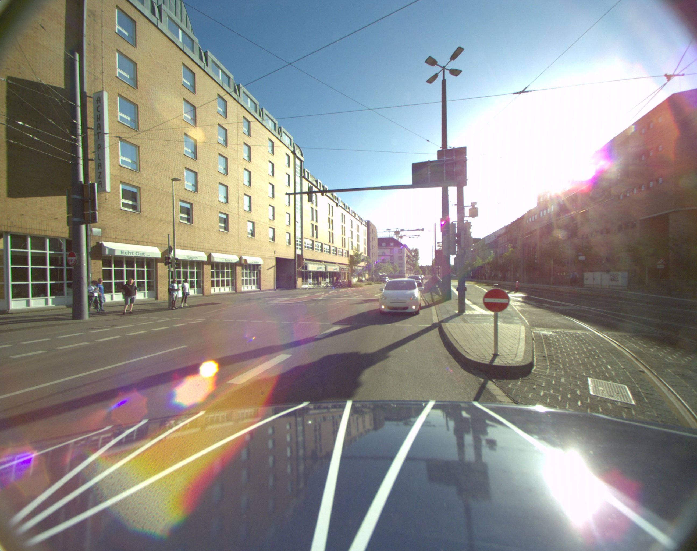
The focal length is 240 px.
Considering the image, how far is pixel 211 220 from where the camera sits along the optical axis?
21978 millimetres

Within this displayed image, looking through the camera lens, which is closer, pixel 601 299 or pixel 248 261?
pixel 601 299

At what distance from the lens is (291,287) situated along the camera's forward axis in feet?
120

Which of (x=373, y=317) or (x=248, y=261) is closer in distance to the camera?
(x=373, y=317)

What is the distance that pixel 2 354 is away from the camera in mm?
6209

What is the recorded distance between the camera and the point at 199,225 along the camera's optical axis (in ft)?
68.4

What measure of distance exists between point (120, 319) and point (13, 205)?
24.1ft

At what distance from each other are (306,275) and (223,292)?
18.6 m

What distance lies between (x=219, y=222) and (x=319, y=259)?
2201 cm

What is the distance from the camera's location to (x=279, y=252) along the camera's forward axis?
32.2 m

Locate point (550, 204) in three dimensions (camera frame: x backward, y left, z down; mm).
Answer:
(-54289, -44537, -16296)

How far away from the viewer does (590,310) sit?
35.0 feet

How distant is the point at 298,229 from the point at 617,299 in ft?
111

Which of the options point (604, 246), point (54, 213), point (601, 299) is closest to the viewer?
point (54, 213)

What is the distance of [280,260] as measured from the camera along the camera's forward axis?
3700 cm

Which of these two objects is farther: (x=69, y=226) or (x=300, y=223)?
(x=300, y=223)

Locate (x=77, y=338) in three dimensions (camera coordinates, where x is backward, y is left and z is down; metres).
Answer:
(-7.80, 8.70, 1.90)

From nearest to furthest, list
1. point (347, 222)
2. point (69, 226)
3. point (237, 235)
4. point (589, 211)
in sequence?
point (69, 226), point (237, 235), point (589, 211), point (347, 222)

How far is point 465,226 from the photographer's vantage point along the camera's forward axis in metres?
9.87

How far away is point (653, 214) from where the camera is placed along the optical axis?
29.4 m

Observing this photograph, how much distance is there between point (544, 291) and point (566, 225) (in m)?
41.8

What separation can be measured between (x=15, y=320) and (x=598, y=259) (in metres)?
61.8

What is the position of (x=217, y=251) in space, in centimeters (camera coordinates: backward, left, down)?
(-2252, 1220, -241)
